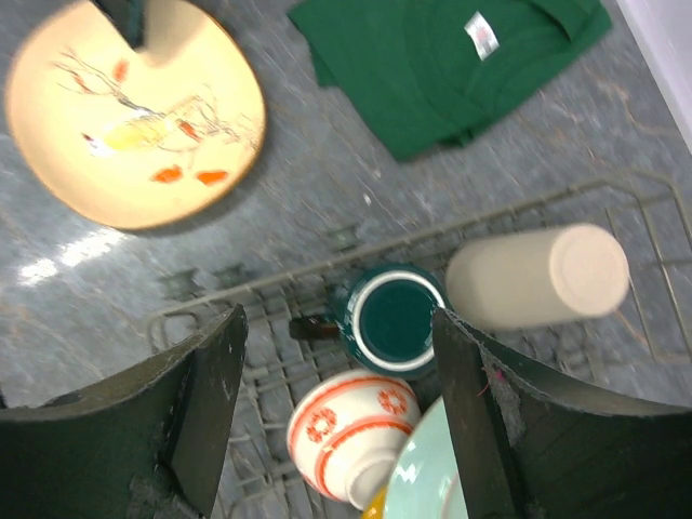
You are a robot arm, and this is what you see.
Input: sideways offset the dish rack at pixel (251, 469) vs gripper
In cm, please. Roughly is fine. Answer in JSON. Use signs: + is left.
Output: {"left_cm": 8}
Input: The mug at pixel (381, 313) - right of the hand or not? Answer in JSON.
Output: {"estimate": true}
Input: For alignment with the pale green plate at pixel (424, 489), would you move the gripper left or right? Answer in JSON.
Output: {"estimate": "right"}
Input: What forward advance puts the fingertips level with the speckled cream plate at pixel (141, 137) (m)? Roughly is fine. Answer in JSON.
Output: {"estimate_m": 0.24}
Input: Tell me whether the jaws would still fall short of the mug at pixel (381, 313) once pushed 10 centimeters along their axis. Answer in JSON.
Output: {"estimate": false}
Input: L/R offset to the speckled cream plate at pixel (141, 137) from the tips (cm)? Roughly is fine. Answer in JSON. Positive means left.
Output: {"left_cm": 17}
